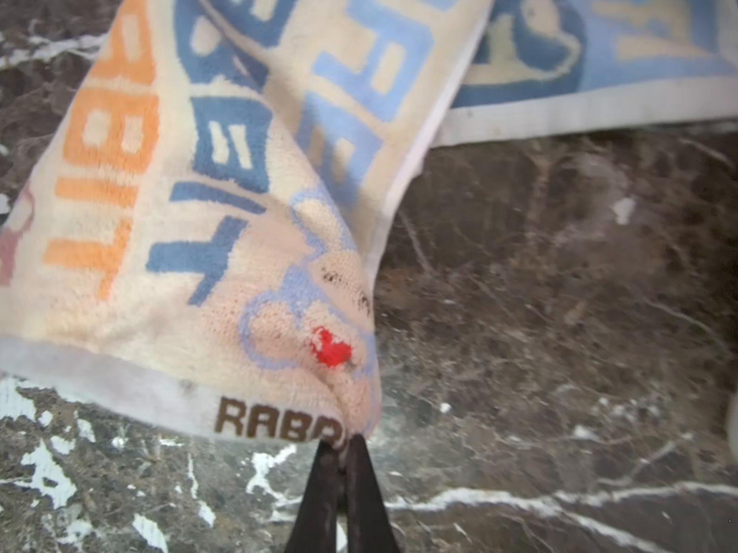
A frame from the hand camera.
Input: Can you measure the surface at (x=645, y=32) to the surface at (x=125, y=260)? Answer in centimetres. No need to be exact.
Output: approx. 23 cm
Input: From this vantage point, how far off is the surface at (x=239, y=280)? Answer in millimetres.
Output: approx. 91 mm
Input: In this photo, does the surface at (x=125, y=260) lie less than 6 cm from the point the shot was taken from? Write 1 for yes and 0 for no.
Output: 0
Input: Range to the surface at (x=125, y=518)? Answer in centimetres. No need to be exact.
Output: approx. 17 cm
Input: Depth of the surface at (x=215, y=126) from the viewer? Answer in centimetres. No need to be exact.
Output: approx. 11 cm
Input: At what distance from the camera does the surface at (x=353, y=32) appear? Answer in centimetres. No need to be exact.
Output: approx. 13 cm
